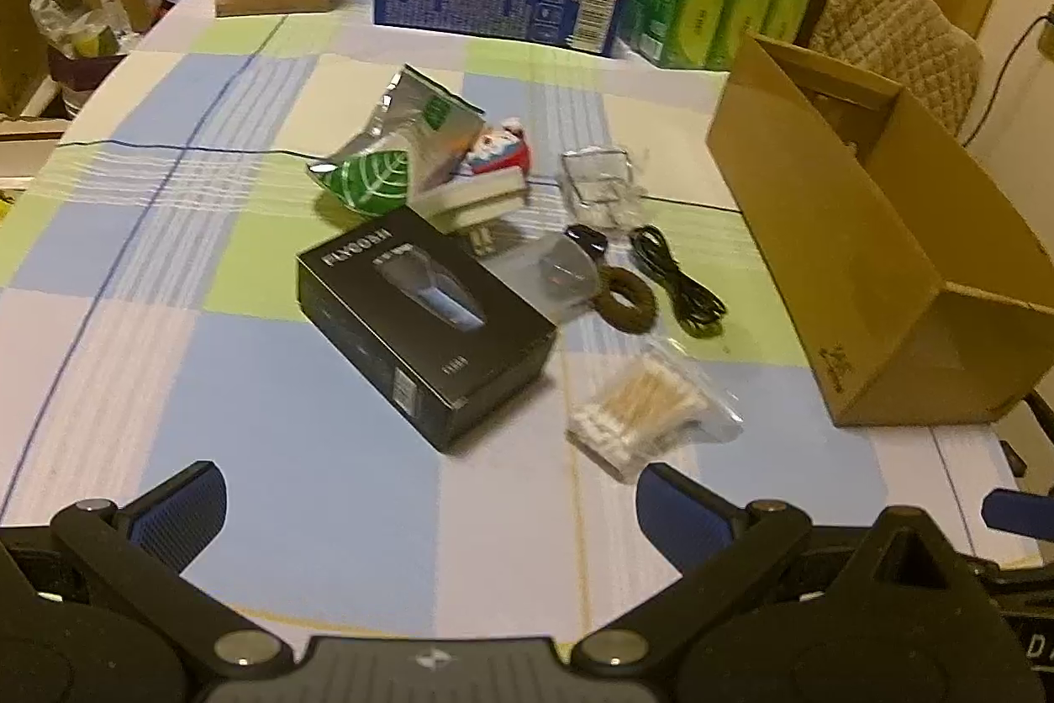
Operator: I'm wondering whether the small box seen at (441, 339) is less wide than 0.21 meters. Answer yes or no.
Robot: yes
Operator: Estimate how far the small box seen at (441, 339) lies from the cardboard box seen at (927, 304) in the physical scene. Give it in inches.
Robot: Just about 10.9 inches.
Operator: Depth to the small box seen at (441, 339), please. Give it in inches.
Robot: 12.3 inches, roughly.
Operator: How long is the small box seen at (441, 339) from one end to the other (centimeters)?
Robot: 12.9 centimeters.
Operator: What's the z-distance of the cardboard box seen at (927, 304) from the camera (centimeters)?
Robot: Its depth is about 27.3 centimeters.
